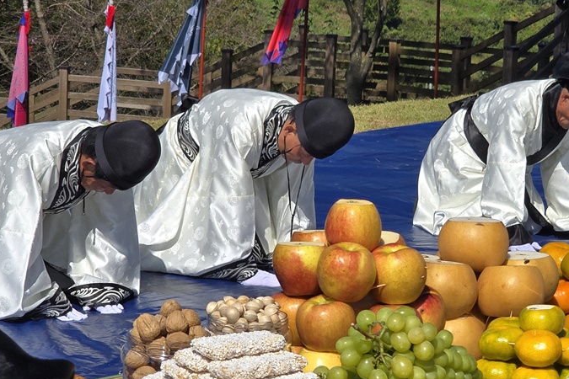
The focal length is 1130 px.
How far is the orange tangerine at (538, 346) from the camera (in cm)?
276.0
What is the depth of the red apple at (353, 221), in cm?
316.6
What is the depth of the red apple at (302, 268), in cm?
307.2
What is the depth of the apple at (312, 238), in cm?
331.8
